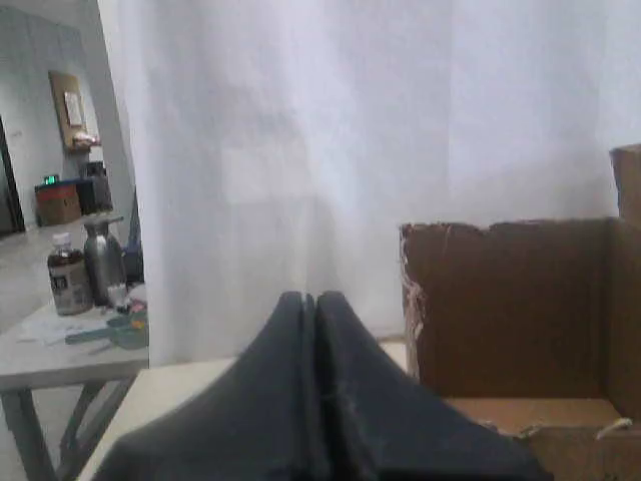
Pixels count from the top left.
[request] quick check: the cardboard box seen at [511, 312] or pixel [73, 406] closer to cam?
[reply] The cardboard box seen at [511, 312].
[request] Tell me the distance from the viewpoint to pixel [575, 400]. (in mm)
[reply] Roughly 555mm.
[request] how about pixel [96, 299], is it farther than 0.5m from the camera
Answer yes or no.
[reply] Yes.
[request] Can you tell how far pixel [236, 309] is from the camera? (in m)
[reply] Roughly 0.721m.
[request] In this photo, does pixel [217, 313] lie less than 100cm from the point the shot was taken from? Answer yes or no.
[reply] Yes.
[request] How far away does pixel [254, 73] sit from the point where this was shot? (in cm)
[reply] Roughly 64.8cm.
